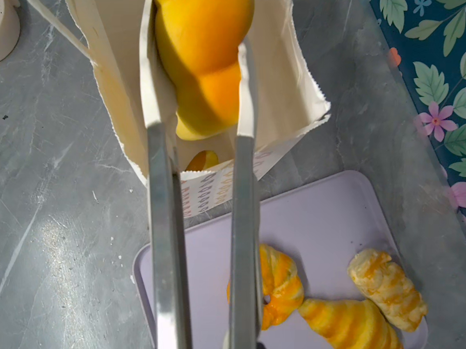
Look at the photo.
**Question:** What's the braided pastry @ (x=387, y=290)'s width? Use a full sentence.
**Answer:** Width-wise, the braided pastry @ (x=387, y=290) comes in at 5.6 centimeters.

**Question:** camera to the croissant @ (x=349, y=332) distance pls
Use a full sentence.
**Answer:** In this image, the depth of the croissant @ (x=349, y=332) is roughly 36.5 centimeters.

